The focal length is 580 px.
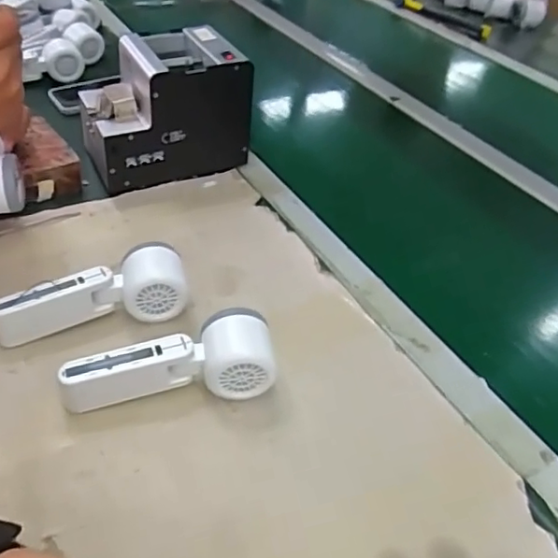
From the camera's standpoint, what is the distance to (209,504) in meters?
0.416

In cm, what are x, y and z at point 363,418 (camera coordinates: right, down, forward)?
(6.6, 11.0, 48.1)

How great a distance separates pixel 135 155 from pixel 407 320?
341 mm

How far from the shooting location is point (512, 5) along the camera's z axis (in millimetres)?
1212

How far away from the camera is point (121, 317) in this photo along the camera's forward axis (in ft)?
1.740

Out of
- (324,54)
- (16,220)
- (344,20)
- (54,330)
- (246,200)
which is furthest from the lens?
(344,20)

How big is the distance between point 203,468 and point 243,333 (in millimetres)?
103

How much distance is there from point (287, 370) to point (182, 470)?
12.0 cm

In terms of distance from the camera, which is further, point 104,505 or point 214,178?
point 214,178

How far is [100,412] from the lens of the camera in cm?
45.7

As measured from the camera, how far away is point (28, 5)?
908 mm

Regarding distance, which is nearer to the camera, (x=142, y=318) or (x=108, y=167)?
(x=142, y=318)

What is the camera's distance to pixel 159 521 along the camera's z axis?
0.403 meters

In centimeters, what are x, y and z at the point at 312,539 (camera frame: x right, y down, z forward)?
(2.1, 17.1, 40.5)

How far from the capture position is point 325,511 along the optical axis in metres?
0.419

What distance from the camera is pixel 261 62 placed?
1439mm

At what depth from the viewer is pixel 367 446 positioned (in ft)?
1.518

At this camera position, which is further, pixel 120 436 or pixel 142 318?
pixel 142 318

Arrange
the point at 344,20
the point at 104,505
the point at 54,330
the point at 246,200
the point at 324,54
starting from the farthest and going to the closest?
the point at 344,20
the point at 324,54
the point at 246,200
the point at 54,330
the point at 104,505

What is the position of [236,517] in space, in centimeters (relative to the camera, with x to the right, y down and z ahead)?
(-2.9, 16.0, 40.9)

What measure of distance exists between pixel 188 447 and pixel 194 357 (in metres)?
0.066

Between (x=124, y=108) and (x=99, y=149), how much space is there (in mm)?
54

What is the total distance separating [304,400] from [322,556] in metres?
0.118
